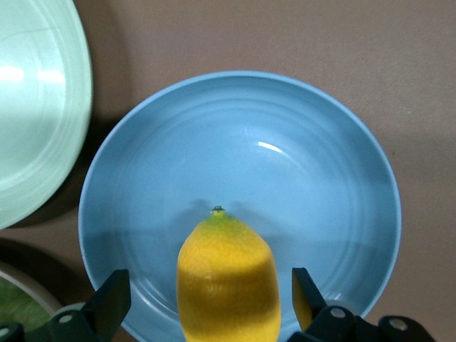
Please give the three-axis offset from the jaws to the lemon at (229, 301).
Should be 0.010 meters to the right, 0.001 meters down and 0.028 meters back.

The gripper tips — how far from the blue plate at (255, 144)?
It's 0.083 meters.

